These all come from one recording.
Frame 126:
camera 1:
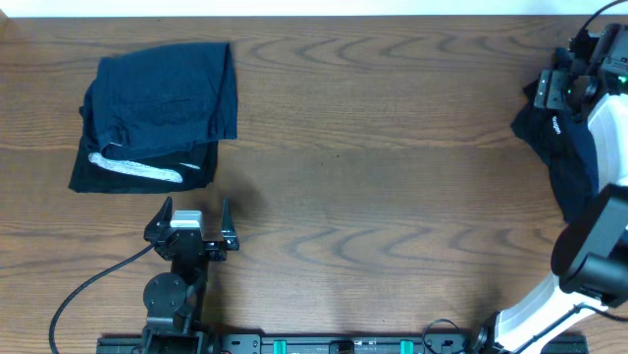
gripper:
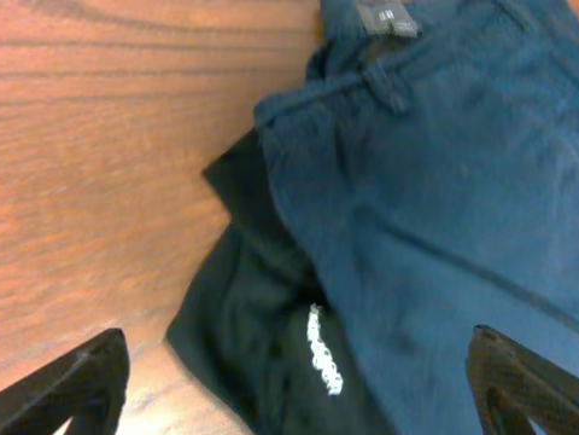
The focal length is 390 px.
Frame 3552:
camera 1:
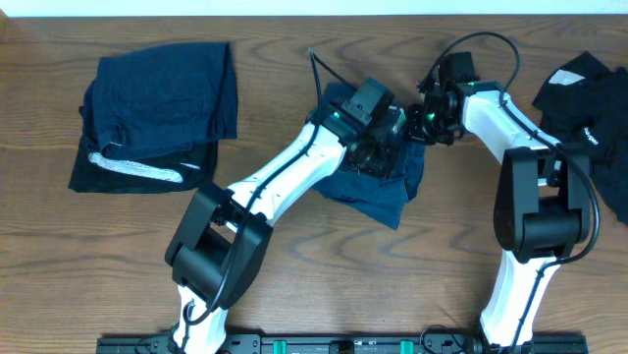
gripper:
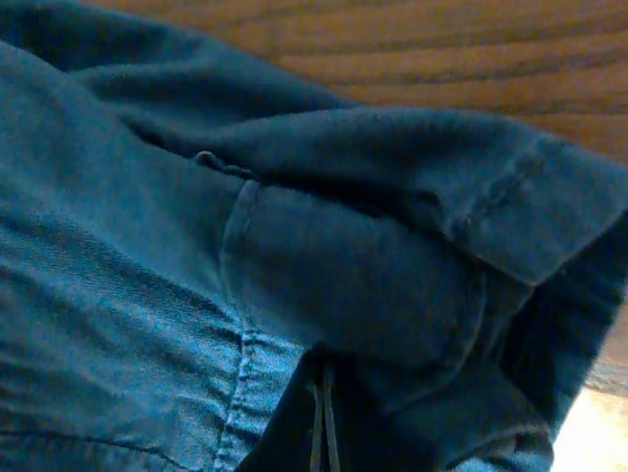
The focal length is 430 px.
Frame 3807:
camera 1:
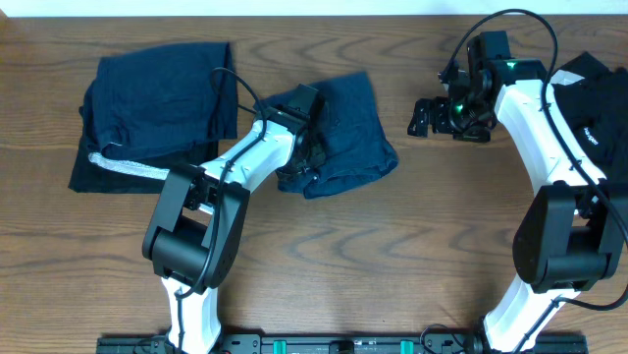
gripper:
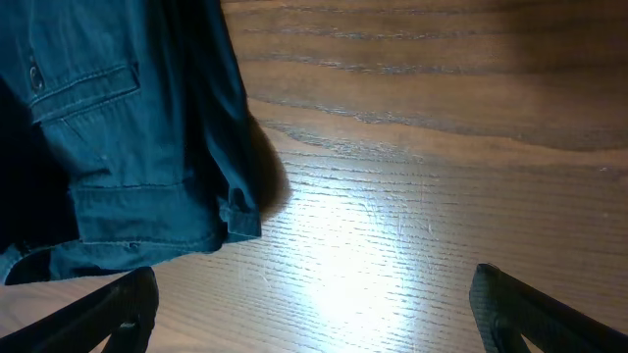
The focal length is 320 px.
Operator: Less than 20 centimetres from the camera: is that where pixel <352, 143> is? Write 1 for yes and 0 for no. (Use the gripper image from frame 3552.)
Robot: 1
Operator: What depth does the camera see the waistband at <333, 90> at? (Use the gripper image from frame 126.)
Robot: approximately 21.1 centimetres
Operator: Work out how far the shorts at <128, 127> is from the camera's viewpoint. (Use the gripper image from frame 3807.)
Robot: approximately 19.0 centimetres
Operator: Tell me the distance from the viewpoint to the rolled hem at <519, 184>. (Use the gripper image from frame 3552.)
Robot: approximately 7.2 centimetres
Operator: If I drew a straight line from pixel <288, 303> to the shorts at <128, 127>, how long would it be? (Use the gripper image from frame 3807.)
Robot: approximately 15.8 centimetres
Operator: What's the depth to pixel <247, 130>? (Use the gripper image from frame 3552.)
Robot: approximately 9.1 centimetres
